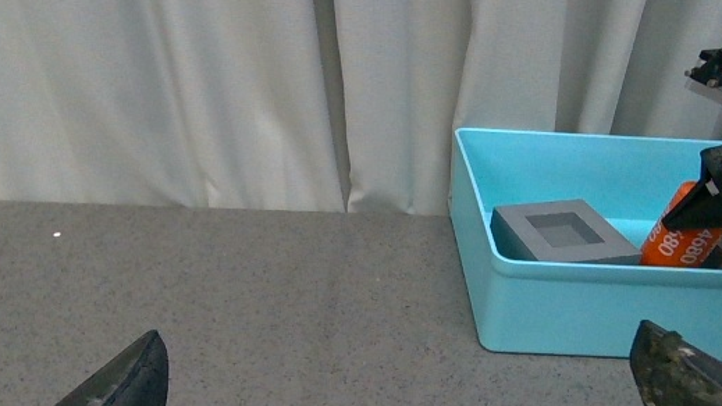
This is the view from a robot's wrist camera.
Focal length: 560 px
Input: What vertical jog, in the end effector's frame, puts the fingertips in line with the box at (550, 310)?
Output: You'd move 19.4 cm down.
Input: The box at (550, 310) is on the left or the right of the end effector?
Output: From what I can see, right.
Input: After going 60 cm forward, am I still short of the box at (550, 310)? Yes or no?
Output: no
